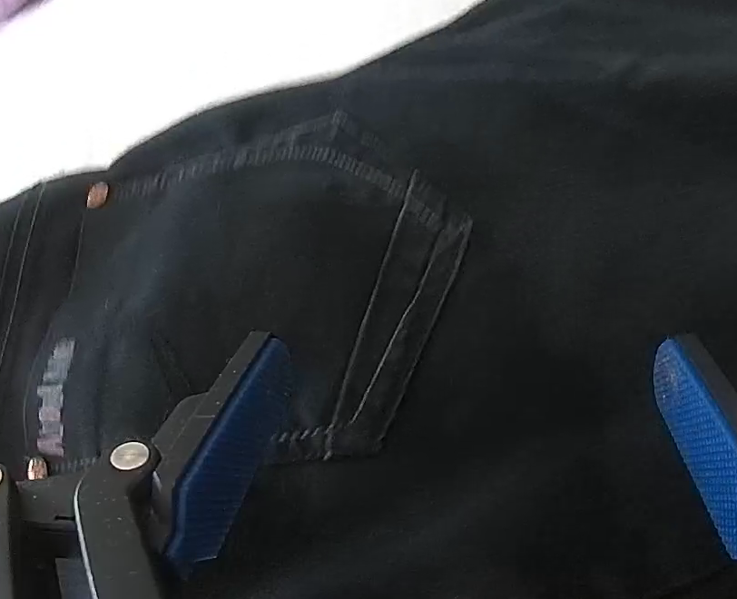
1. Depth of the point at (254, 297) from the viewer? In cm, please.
17.6
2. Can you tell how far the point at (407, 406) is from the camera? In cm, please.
15.6
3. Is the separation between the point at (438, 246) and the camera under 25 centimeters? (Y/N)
Y
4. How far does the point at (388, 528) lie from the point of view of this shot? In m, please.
0.143
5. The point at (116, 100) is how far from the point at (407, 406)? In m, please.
0.295
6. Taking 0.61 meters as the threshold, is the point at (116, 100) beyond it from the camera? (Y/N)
N
